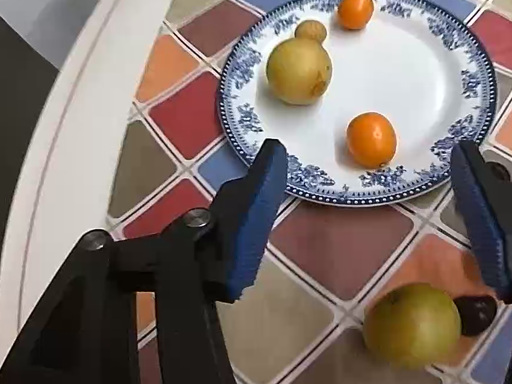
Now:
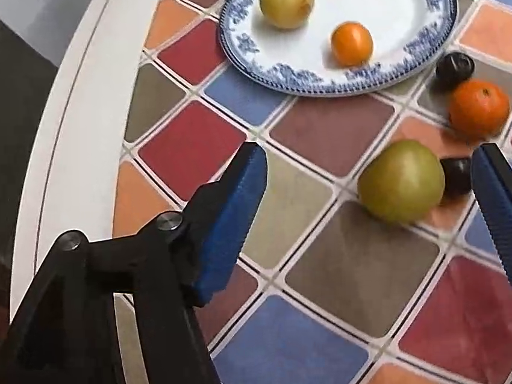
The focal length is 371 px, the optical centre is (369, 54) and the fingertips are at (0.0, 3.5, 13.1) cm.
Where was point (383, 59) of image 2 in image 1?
[406, 160]
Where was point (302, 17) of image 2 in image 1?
[315, 94]
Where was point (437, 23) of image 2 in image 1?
[473, 116]
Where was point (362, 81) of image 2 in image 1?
[380, 190]
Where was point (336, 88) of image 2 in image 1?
[349, 197]
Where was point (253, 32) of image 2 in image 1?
[258, 103]
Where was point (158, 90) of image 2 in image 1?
[148, 157]
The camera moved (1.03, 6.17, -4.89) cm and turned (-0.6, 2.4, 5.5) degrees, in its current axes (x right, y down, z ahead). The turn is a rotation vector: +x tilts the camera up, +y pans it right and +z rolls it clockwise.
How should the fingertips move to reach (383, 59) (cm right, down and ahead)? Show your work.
In image 1: (406, 160)
Lens distortion: small
Without the rotation = (406, 160) rotated by (0.6, -2.4, -5.5) degrees = (400, 152)
Shift in y = 152 - 59 = 93 px
Pixels from centre = 152 - 54 = 98 px
Depth = (focal length × move down - pixels from centre × move ahead) / shift = (371 × 6.17 - 98 × (-4.89)) / 93 = (2289.07 - (-479.22)) / 93 = 2768.29 / 93 = 29.8 cm
Right of the camera = (x - centre x) × depth / focal length = (383 - 369) × 29.8 / 371 = 1.1 cm
Down from the camera = (y - centre y) × depth / focal length = (59 - 54) × 29.8 / 371 = 0.4 cm
From the fingertips = (right, down, depth) - fingertips = (1.1, 0.4, 29.8) - (0.0, 3.5, 13.1) = (1.1, -3.1, 16.7) cm
If I closed now, would that point be between the fingertips? no
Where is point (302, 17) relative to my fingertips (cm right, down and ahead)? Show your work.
In image 1: (315, 94)
Lens distortion: small
Without the rotation = (315, 94) rotated by (0.6, -2.4, -5.5) degrees = (303, 96)
Shift in y = 96 - 17 = 79 px
Pixels from centre = 96 - 54 = 42 px
Depth = (focal length × move down - pixels from centre × move ahead) / shift = (371 × 6.17 - 42 × (-4.89)) / 79 = (2289.07 - (-205.38)) / 79 = 2494.45 / 79 = 31.6 cm
Right of the camera = (x - centre x) × depth / focal length = (302 - 369) × 31.6 / 371 = -5.7 cm
Down from the camera = (y - centre y) × depth / focal length = (17 - 54) × 31.6 / 371 = -3.2 cm
From the fingertips = (right, down, depth) - fingertips = (-5.7, -3.2, 31.6) - (0.0, 3.5, 13.1) = (-5.7, -6.7, 18.5) cm
If I closed now, would that point be between the fingertips? no
